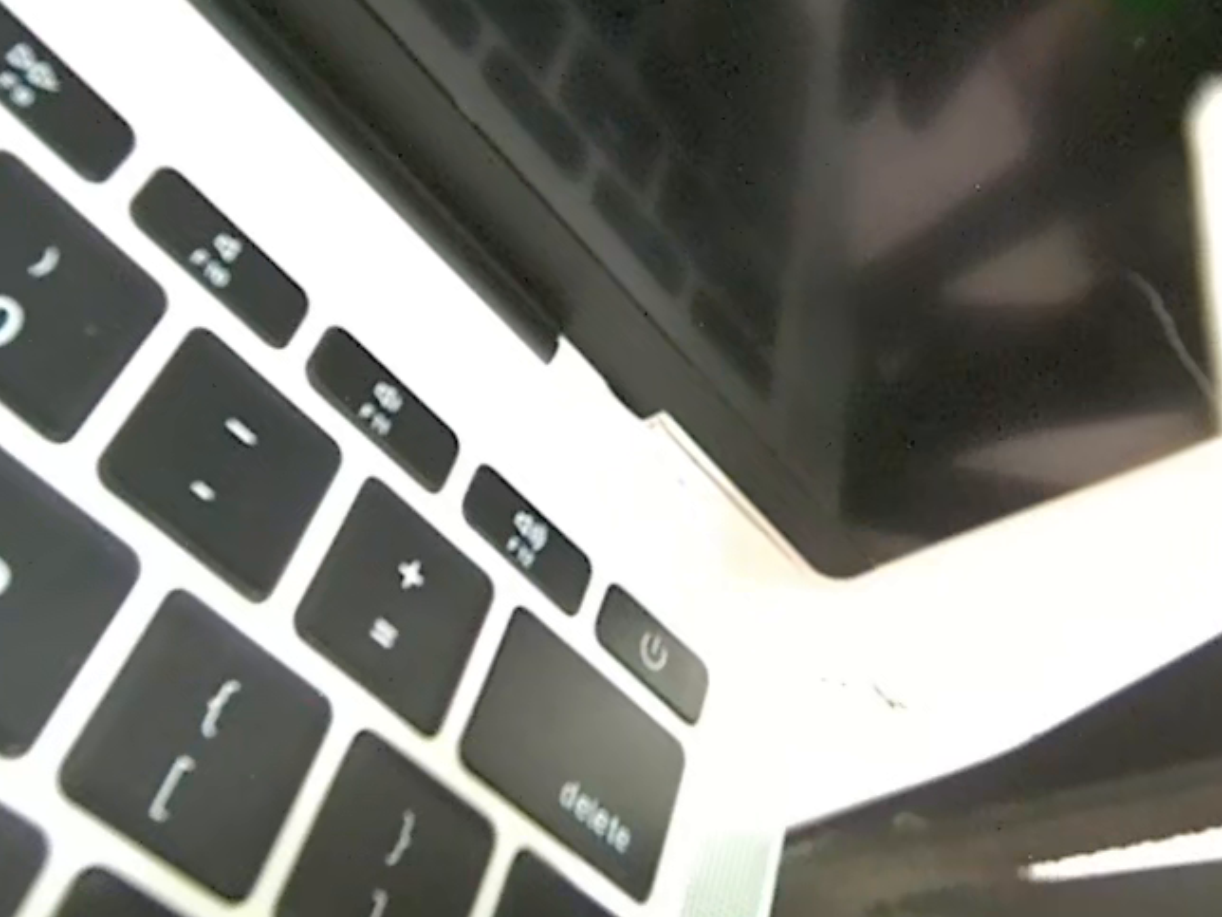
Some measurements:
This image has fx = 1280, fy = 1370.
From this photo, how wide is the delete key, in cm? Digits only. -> 1.5
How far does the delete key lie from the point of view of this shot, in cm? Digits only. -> 12.1
